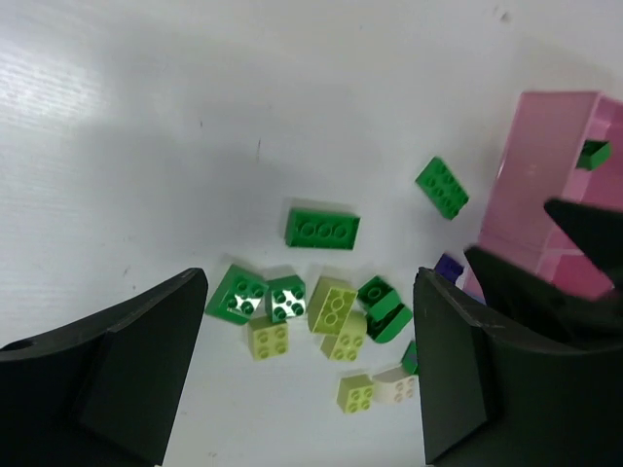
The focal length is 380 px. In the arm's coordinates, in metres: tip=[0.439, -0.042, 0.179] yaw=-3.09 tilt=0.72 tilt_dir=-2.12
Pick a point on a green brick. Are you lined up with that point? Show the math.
Green brick: at (435, 180)
Where the gripper would land if it went straight down: (209, 200)
Gap right in the image ≈ 0.210 m
Gap up in the image ≈ 0.003 m
Image right, in the arm's axes = (cos(yaw), sin(yaw)) = (cos(-3.09), sin(-3.09)) = (-0.999, -0.052)
Image up, in the arm's axes = (-sin(yaw), cos(yaw)) = (0.052, -0.999)
Move = gap right × image right + gap up × image up = 0.210 × (-0.999, -0.052) + 0.003 × (0.052, -0.999) = (-0.210, -0.014) m
Target = tip + move = (0.439, -0.042) + (-0.210, -0.014) = (0.229, -0.056) m
Length of the move = √((-0.210)² + (-0.014)²) = 0.210 m
Lined up (within 0.02 m)? 0.210 ≥ 0.02, so no
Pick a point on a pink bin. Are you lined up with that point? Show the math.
Pink bin: at (552, 124)
Where the gripper would land if it went straight down: (209, 200)
Gap right in the image ≈ 0.317 m
Gap up in the image ≈ 0.056 m
Image right, in the arm's axes = (cos(yaw), sin(yaw)) = (cos(-3.09), sin(-3.09)) = (-0.999, -0.052)
Image up, in the arm's axes = (-sin(yaw), cos(yaw)) = (0.052, -0.999)
Move = gap right × image right + gap up × image up = 0.317 × (-0.999, -0.052) + 0.056 × (0.052, -0.999) = (-0.314, -0.072) m
Target = tip + move = (0.439, -0.042) + (-0.314, -0.072) = (0.125, -0.114) m
Length of the move = √((-0.314)² + (-0.072)²) = 0.322 m
Lined up (within 0.02 m)? 0.322 ≥ 0.02, so no
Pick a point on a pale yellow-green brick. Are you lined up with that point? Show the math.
Pale yellow-green brick: at (332, 302)
Where the gripper would land if it went straight down: (209, 200)
Gap right in the image ≈ 0.098 m
Gap up in the image ≈ -0.098 m
Image right, in the arm's axes = (cos(yaw), sin(yaw)) = (cos(-3.09), sin(-3.09)) = (-0.999, -0.052)
Image up, in the arm's axes = (-sin(yaw), cos(yaw)) = (0.052, -0.999)
Move = gap right × image right + gap up × image up = 0.098 × (-0.999, -0.052) + (-0.098) × (0.052, -0.999) = (-0.103, 0.093) m
Target = tip + move = (0.439, -0.042) + (-0.103, 0.093) = (0.336, 0.051) m
Length of the move = √((-0.103)² + 0.093²) = 0.139 m
Lined up (within 0.02 m)? 0.139 ≥ 0.02, so no
